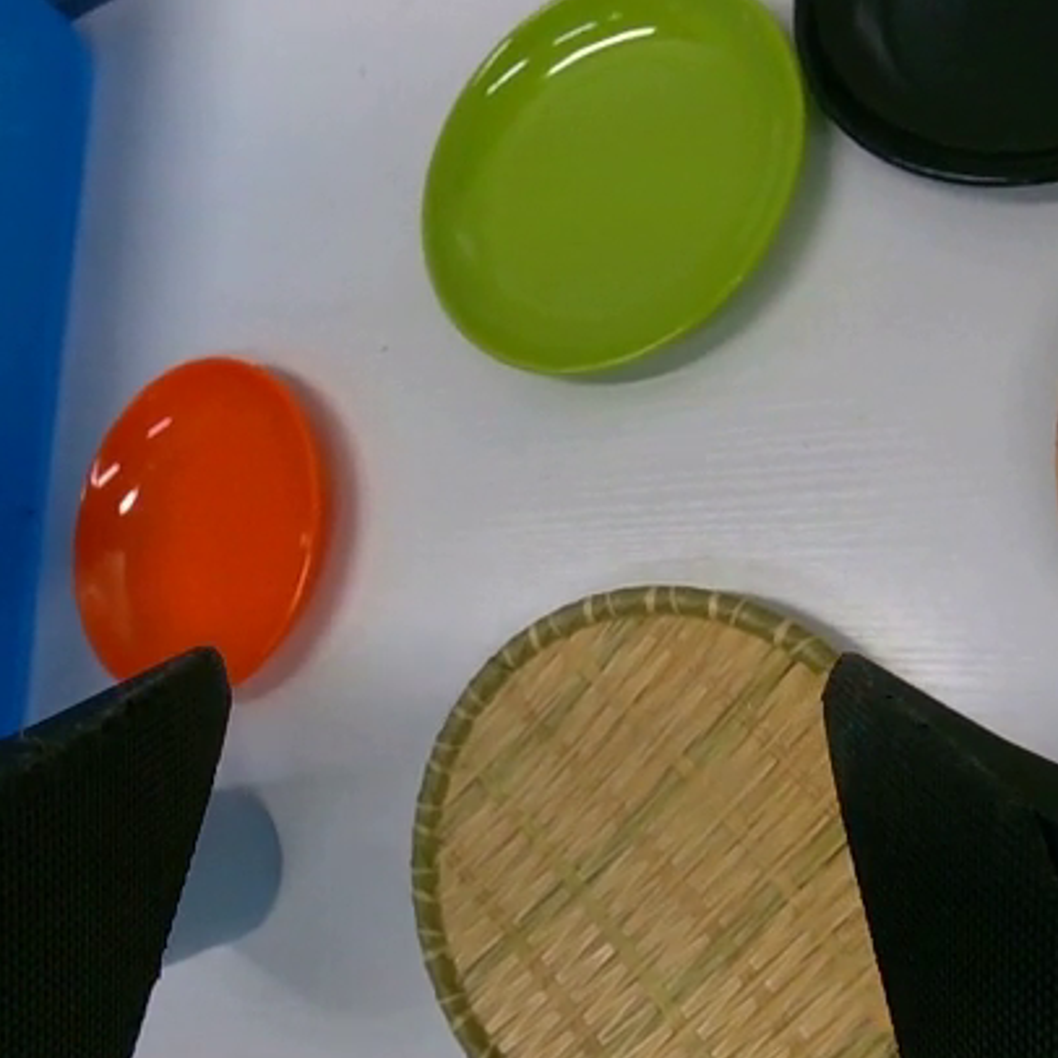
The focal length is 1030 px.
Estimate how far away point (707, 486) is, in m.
0.341
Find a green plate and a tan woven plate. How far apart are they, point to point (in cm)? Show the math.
Green plate: pixel (618, 155), depth ≈ 37.0 cm
Tan woven plate: pixel (639, 915), depth ≈ 32.2 cm
Gap across the image ≈ 25.8 cm
Depth gap = 37.0 - 32.2 = 4.8 cm
Distance = √(gap across the image² + depth gap²) = √(25.8² + 4.8²) = 26.2 cm
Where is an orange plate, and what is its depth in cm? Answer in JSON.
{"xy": [201, 525], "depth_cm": 44.8}
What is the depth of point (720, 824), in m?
0.314
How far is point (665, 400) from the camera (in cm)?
35.3
